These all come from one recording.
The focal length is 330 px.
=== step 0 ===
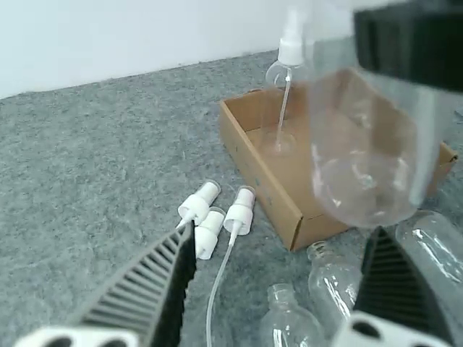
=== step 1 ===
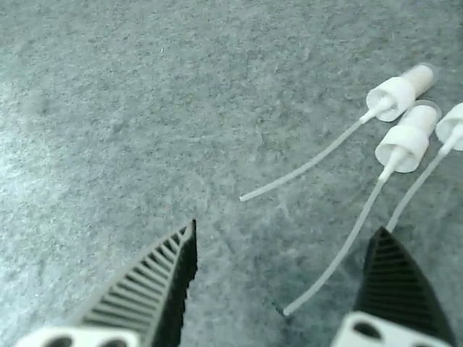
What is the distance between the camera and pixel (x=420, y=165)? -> About 0.16 m
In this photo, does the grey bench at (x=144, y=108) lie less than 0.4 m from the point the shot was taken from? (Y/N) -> Y
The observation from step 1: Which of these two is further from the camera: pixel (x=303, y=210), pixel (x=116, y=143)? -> Pixel (x=116, y=143)
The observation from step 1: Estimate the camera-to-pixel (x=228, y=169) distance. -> About 0.18 m
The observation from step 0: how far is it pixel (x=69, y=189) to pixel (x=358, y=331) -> About 0.38 m
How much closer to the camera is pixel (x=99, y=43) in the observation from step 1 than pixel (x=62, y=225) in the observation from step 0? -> 0.09 m
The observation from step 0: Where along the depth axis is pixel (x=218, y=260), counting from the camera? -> About 0.29 m
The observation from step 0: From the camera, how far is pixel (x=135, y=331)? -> About 0.08 m
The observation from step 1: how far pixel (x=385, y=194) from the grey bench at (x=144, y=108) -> About 0.15 m
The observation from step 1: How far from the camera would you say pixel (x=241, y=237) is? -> About 0.17 m
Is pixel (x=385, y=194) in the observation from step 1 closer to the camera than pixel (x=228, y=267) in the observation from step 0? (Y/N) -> Y
